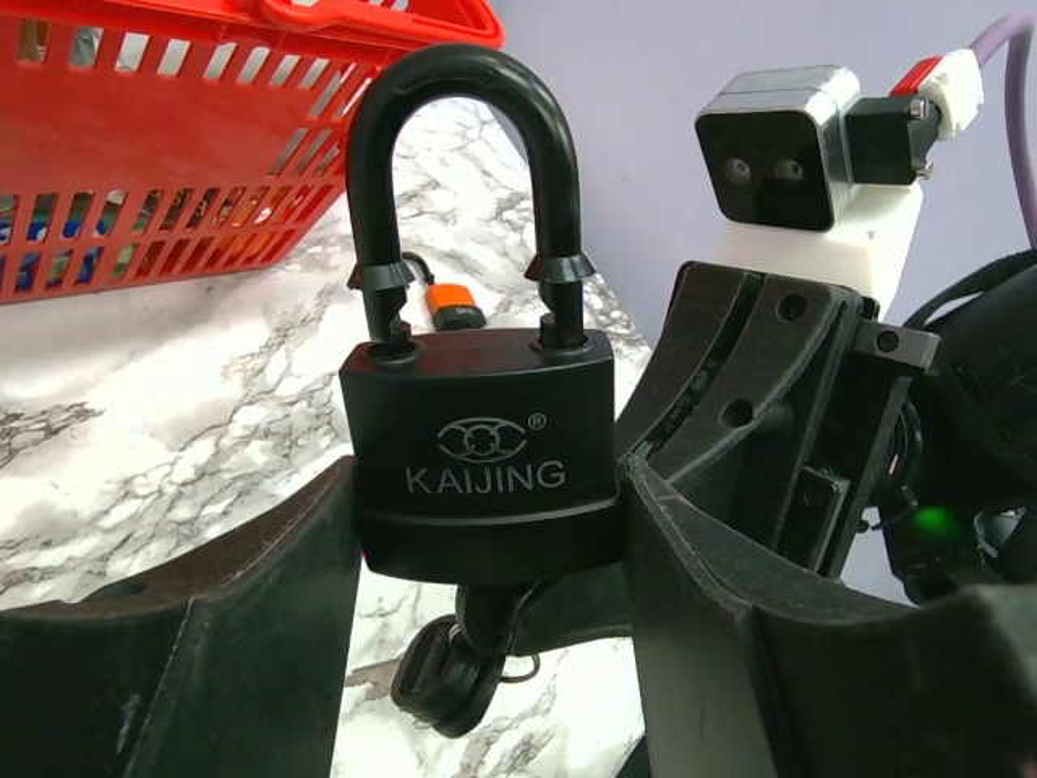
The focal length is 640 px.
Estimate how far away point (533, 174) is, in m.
0.113
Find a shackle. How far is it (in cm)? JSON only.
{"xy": [430, 73], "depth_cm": 10.6}
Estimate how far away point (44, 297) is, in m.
0.355
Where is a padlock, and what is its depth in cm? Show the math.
Location: (480, 428)
Endpoints: (461, 43), (487, 584)
Apparent span = √((487 - 461)² + (584 - 43)²) = 542 px
True span ≈ 10.0 cm
Depth = focal length · true span / apparent span = 640 · 10.0 / 542 = 11.8 cm
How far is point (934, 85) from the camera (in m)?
0.165
